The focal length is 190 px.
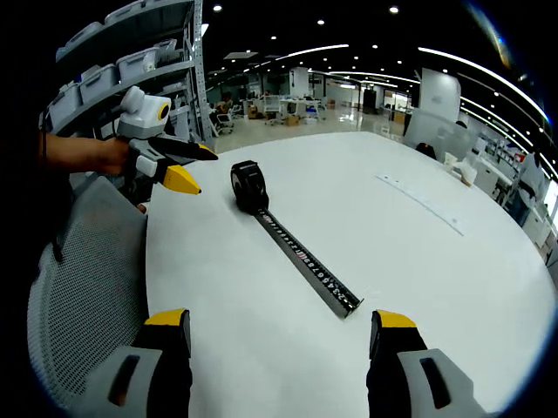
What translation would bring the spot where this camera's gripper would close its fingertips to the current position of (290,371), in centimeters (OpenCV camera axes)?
(0.5, 8.8, 1.6)

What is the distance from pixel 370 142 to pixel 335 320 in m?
0.84

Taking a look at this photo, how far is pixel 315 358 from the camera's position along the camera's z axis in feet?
0.50

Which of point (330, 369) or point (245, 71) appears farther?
point (245, 71)

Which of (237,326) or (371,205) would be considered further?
(371,205)

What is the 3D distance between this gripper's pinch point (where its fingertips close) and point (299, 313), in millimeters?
83

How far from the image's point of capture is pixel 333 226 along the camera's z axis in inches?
11.98

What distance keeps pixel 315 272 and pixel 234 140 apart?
3638 millimetres

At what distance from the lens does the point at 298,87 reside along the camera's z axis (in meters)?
4.69

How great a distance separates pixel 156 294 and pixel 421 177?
2.472 feet

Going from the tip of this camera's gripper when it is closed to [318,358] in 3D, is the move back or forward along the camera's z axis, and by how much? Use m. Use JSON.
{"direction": "forward", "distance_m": 0.026}

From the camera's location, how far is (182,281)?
0.742 ft

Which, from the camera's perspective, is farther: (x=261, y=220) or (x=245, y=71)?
(x=245, y=71)

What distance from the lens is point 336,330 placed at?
175mm

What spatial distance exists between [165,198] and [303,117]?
485.2 centimetres

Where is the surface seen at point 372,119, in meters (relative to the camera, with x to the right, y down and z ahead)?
(2.631, -2.991, 4.255)

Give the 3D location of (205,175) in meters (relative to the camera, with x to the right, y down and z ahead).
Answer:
(-0.222, -0.138, 0.491)

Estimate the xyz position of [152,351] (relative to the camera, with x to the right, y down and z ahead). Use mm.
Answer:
(-62, 62, 55)

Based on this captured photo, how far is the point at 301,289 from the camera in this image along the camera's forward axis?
219 mm

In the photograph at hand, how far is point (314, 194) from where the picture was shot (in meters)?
0.38

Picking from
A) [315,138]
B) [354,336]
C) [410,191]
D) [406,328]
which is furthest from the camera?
[315,138]

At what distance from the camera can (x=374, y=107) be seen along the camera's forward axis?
4451 millimetres

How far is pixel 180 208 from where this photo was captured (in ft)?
1.21

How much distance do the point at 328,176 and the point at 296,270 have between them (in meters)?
0.29

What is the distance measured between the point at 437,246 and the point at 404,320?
27.8cm

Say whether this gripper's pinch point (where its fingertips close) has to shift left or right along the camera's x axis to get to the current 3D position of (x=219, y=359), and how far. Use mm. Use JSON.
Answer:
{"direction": "left", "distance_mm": 71}

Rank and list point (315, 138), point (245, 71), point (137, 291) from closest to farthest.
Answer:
point (137, 291), point (315, 138), point (245, 71)
